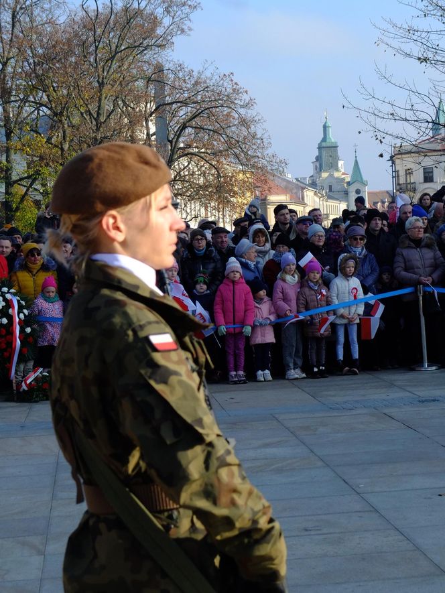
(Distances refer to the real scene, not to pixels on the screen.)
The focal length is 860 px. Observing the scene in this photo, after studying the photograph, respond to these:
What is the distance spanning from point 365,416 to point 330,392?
5.74ft

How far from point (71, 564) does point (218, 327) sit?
9901mm

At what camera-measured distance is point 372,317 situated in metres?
12.4

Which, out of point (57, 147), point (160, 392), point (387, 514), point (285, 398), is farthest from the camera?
point (57, 147)

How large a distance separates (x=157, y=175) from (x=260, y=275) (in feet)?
35.0

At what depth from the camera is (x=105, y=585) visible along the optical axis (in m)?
1.98

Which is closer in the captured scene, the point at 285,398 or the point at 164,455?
the point at 164,455

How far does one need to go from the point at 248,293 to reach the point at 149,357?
10264 mm

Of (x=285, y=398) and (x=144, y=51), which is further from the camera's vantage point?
(x=144, y=51)

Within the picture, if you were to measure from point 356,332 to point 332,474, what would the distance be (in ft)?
19.6

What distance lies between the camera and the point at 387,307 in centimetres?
1279

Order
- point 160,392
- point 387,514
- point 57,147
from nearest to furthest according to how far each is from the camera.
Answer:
point 160,392, point 387,514, point 57,147

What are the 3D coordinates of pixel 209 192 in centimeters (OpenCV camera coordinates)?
(-53, -420, 3491)

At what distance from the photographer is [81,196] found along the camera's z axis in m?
2.04

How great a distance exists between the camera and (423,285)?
1243 centimetres

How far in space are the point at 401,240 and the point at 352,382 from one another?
239 cm

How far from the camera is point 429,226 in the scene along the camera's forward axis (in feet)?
46.3

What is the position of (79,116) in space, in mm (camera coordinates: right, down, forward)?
(-5152, -6467, 31047)

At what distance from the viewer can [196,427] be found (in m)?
1.83

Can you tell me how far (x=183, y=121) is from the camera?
34594 mm

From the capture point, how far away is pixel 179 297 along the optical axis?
1194cm

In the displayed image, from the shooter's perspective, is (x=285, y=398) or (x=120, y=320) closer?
(x=120, y=320)

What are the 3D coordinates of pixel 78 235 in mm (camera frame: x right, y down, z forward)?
(-351, -149, 2107)
